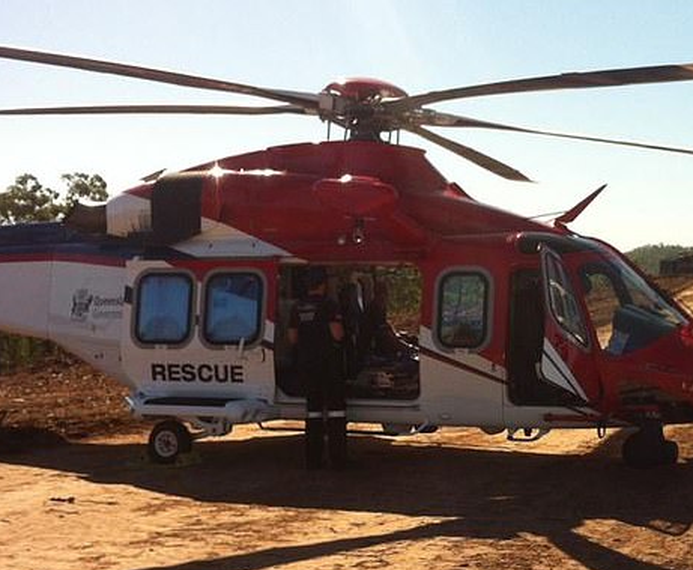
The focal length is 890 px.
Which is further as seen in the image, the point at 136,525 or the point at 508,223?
the point at 508,223

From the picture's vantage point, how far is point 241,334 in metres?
10.5

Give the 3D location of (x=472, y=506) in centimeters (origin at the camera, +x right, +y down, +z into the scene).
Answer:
(115, 201, 809)

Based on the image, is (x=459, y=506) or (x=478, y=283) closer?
(x=459, y=506)

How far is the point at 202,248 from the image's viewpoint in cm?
1079

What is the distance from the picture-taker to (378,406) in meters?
10.1

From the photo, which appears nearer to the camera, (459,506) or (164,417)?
(459,506)

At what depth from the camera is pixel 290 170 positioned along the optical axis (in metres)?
10.6

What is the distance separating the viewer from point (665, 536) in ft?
22.5

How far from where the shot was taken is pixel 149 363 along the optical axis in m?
10.9

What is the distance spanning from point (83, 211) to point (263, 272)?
8.28 feet

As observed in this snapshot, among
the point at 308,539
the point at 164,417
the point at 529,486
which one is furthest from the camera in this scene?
the point at 164,417

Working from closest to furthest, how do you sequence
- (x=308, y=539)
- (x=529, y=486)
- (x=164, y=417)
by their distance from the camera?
(x=308, y=539) → (x=529, y=486) → (x=164, y=417)

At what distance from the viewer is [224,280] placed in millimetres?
10620

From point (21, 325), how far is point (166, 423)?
2758mm

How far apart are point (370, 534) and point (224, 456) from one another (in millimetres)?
4220

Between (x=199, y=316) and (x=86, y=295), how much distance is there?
1782 millimetres

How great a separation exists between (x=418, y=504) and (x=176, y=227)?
4.54 metres

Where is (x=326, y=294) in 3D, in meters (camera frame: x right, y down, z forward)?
(-0.22, 0.10, 10.13)

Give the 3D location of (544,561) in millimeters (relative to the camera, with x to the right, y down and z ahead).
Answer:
(1409, 1964, 6281)

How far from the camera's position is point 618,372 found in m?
9.06

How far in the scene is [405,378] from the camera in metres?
10.8

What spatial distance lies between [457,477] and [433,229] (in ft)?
9.12
